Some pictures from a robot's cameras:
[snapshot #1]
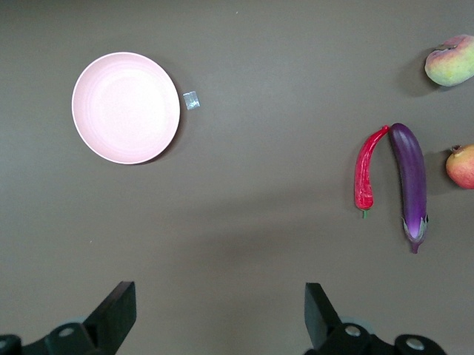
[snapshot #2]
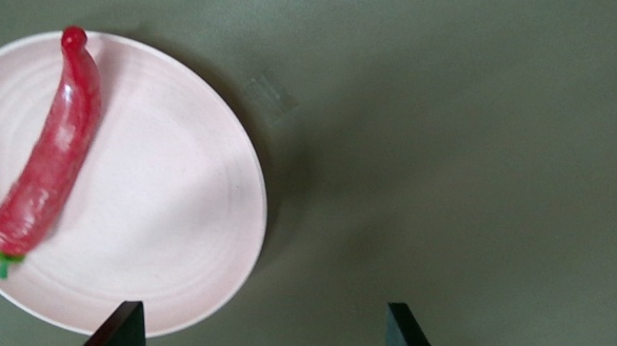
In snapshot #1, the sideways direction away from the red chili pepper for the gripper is left.
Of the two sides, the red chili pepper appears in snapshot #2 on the left.
